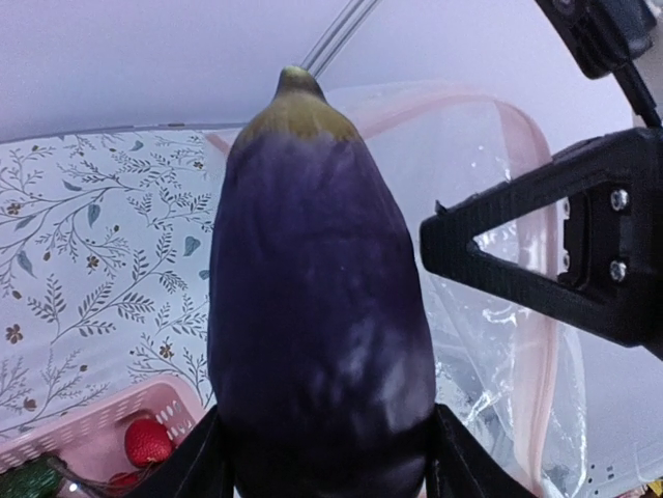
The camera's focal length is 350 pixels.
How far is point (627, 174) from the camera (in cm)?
7.4
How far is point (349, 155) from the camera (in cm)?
8.4
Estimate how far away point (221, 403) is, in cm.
7.7
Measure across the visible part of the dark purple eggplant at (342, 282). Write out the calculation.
Physical size: about 5.1 cm
Endpoints: (209, 282), (419, 282)
Apparent size = 419 - 209 = 210 px
